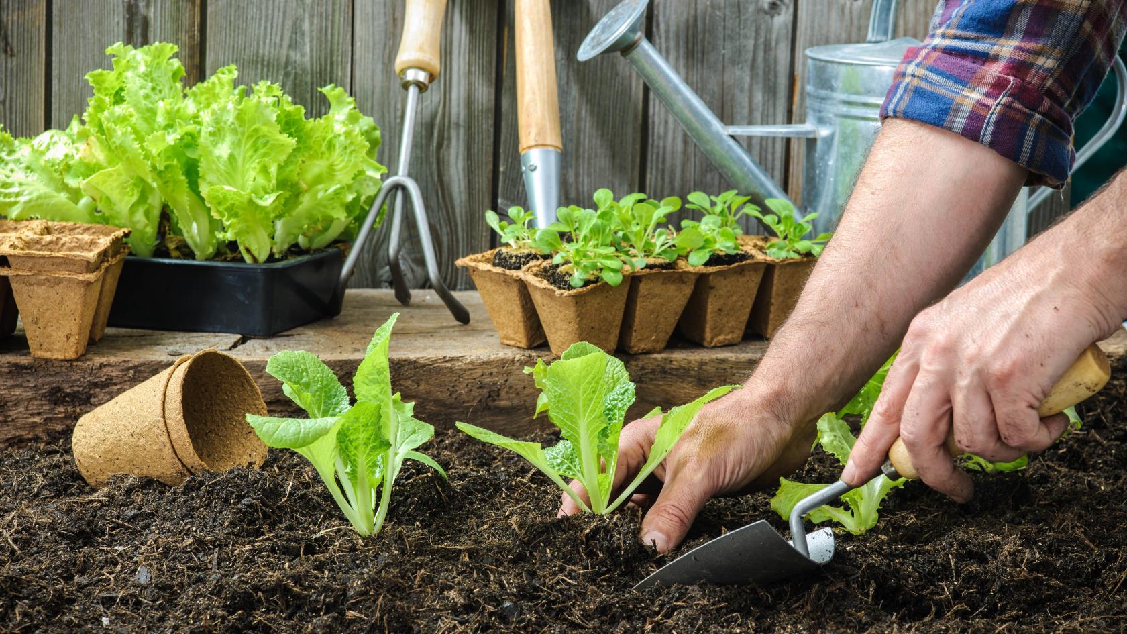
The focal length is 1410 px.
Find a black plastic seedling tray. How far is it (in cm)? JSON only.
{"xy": [227, 294], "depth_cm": 100.5}
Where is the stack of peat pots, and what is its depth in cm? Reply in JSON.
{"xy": [623, 304], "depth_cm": 96.9}
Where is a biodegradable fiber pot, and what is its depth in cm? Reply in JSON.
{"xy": [175, 425], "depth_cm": 83.1}
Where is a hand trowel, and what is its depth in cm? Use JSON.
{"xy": [817, 547], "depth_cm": 74.9}
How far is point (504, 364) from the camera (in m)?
0.993
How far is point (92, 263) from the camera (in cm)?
91.3
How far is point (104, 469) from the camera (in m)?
0.856
